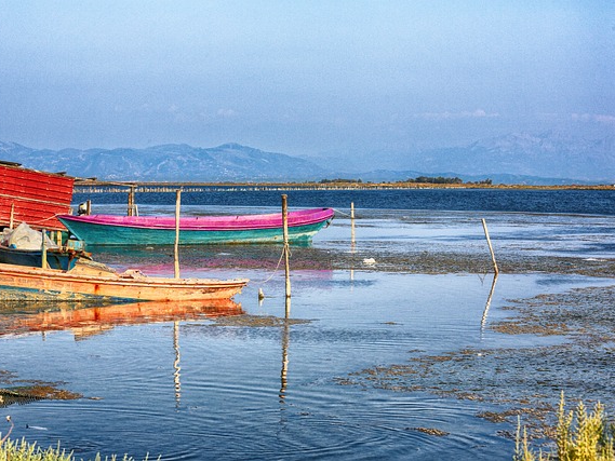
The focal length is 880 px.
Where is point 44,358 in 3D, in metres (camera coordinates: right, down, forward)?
(-4.59, 2.25, 15.37)

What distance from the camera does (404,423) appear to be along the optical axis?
38.3 ft

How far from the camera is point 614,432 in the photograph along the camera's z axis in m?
7.56

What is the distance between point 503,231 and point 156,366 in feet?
134

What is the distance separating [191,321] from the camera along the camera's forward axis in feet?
65.3

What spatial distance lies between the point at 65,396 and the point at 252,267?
1919cm

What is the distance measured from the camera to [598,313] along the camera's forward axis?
20.8 meters

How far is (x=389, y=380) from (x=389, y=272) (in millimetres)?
15455

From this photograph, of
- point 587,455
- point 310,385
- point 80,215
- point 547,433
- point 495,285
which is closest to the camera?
point 587,455

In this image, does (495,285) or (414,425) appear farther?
(495,285)

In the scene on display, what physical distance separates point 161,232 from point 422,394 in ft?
90.7

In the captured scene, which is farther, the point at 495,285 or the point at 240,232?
the point at 240,232

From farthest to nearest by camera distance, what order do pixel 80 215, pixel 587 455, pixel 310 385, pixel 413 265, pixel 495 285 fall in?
pixel 80 215, pixel 413 265, pixel 495 285, pixel 310 385, pixel 587 455

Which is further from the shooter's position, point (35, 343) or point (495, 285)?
point (495, 285)

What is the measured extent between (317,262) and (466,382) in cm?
1943

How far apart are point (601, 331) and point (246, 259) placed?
18.4m

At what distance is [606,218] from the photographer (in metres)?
71.5

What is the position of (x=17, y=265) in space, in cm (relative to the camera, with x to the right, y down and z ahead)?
(-765, 91, 2319)

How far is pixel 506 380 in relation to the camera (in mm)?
14015

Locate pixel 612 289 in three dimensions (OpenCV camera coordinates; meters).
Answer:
(8.60, 1.68, 25.01)

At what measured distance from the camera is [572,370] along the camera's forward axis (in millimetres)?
14680

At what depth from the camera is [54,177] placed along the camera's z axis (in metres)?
33.6

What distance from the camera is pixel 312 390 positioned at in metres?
13.4
